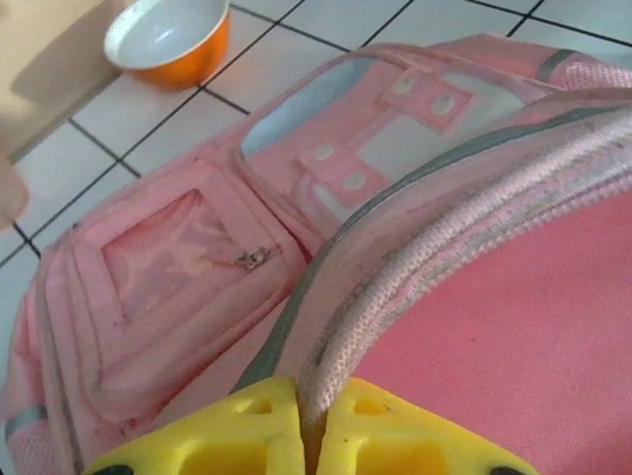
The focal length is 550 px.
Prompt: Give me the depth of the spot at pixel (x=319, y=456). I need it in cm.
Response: Looks like 6.9 cm.

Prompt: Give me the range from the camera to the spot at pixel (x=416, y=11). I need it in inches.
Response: Depth: 18.7 in.

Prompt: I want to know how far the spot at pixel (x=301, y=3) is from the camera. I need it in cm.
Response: Maybe 52.3 cm.

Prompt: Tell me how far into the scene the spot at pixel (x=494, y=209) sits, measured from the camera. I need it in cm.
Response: Depth: 8.2 cm.

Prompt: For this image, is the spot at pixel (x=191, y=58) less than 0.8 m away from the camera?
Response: Yes

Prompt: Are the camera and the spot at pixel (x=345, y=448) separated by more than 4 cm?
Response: Yes

